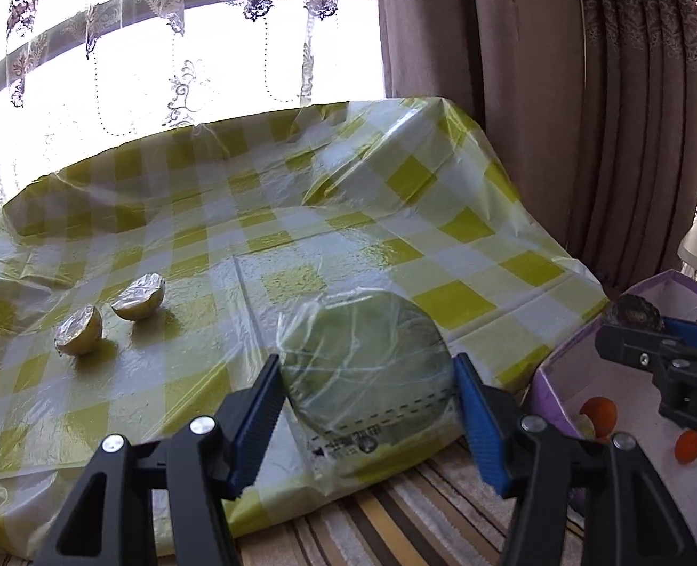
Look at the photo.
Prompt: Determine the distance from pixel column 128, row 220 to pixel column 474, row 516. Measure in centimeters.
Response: I get 62.3cm.

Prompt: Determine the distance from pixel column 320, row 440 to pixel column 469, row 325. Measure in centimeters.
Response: I get 18.7cm.

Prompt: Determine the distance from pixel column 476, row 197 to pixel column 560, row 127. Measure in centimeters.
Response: I get 47.7cm.

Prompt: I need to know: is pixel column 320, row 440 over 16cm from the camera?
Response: no

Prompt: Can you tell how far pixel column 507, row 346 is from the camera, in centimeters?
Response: Its depth is about 22.3cm.

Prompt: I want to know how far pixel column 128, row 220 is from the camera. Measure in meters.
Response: Roughly 0.483m from the viewpoint.

